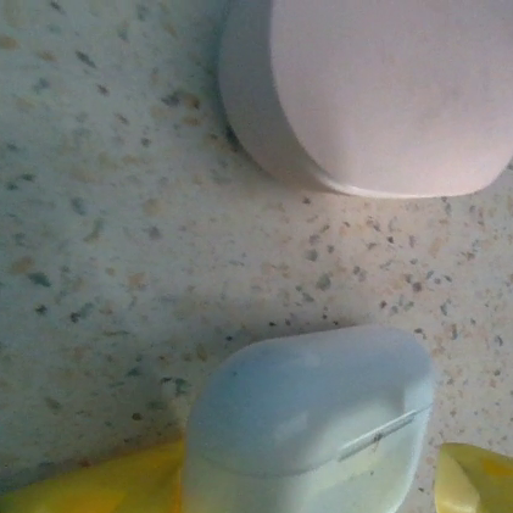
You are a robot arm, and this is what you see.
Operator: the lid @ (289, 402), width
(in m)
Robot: approx. 0.021 m
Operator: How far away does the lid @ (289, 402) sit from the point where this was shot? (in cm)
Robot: approx. 6.8 cm
